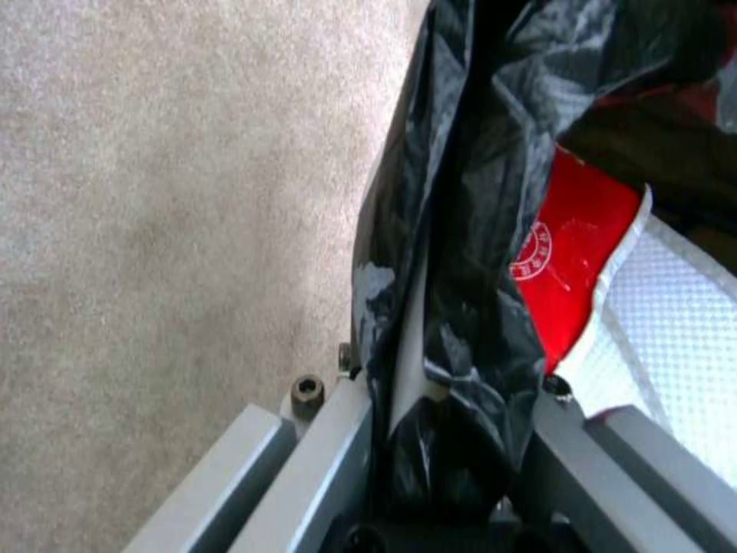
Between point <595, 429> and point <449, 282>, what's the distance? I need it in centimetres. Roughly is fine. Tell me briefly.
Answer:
Straight-line distance, point <595, 429> to point <449, 282>: 5 centimetres.
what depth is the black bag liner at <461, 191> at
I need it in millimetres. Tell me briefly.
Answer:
Measured from the camera, the black bag liner at <461, 191> is 79 millimetres away.
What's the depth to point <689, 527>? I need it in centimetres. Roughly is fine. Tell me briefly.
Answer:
Looking through the camera, point <689, 527> is about 7 centimetres away.
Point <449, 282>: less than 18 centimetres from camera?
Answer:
Yes.
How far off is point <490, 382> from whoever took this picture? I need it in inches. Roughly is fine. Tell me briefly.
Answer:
Along the camera's viewing axis, point <490, 382> is 3 inches out.
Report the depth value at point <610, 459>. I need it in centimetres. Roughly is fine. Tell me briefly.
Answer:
The distance from the camera to point <610, 459> is 8 centimetres.
